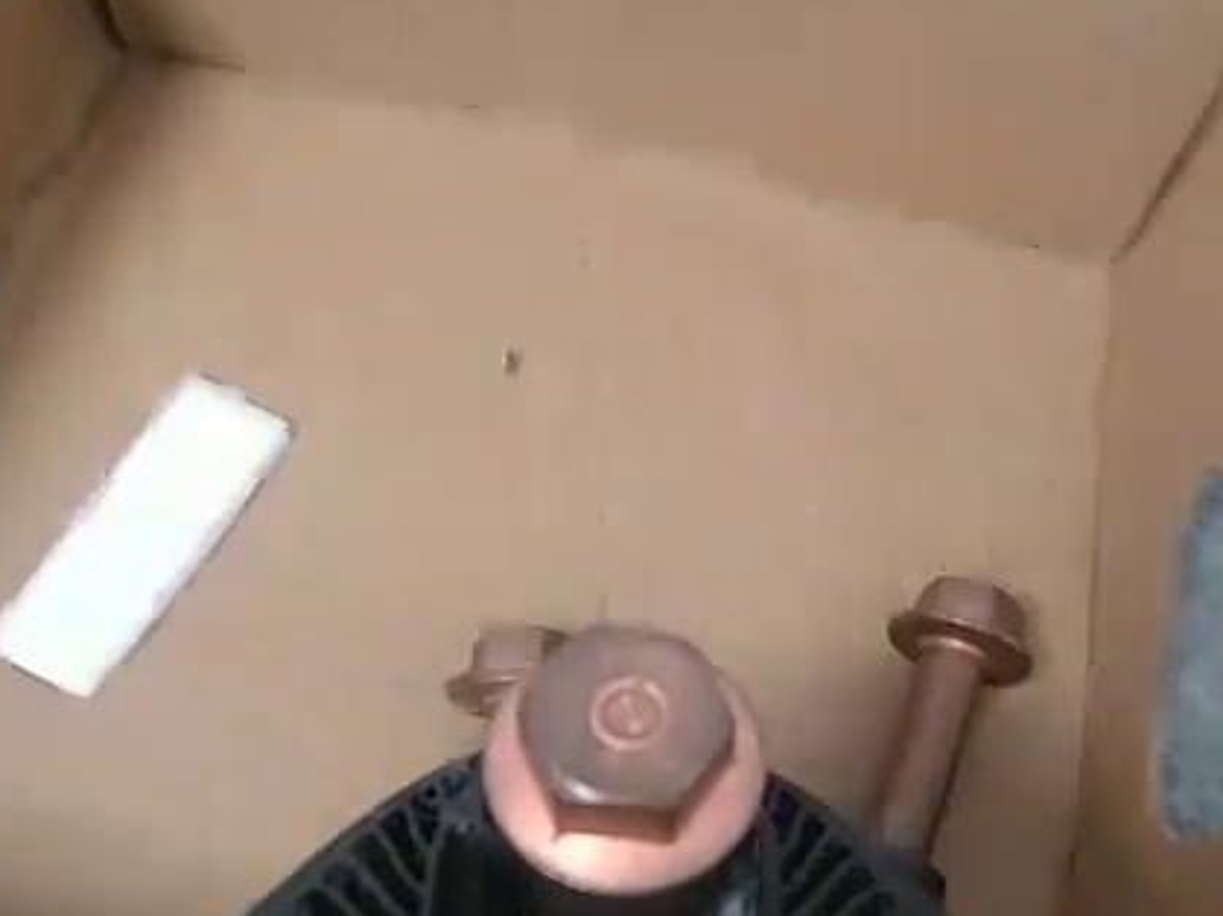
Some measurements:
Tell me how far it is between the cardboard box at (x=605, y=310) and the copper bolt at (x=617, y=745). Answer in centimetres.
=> That's roughly 13.3 cm.
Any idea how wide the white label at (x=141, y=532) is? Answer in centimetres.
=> Looks like 2.0 cm.
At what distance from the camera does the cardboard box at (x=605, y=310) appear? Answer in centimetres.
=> 22.4 cm.
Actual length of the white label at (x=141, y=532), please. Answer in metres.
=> Estimated 0.052 m.
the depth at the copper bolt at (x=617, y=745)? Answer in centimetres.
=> The camera is 10.5 cm from the copper bolt at (x=617, y=745).
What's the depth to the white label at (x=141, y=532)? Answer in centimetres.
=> That's 19.6 cm.
